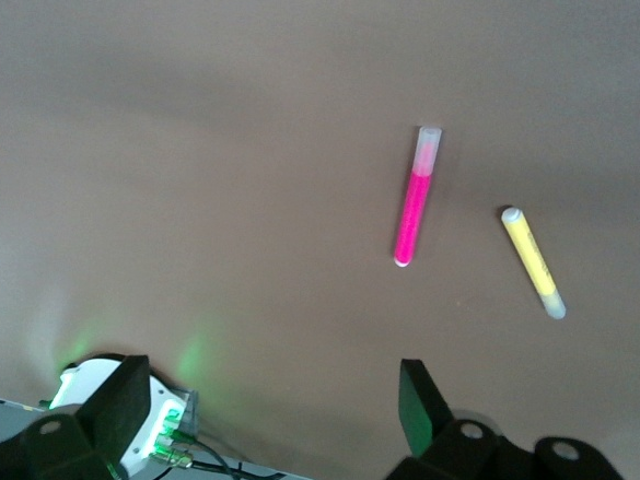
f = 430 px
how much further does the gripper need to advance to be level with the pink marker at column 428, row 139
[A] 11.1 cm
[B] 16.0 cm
[B] 16.0 cm
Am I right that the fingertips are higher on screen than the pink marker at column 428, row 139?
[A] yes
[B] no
[B] no
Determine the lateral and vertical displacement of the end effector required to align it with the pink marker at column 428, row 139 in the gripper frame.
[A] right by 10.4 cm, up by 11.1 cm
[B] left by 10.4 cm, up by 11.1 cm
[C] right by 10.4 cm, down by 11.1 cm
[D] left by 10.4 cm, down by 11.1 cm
[A] right by 10.4 cm, up by 11.1 cm
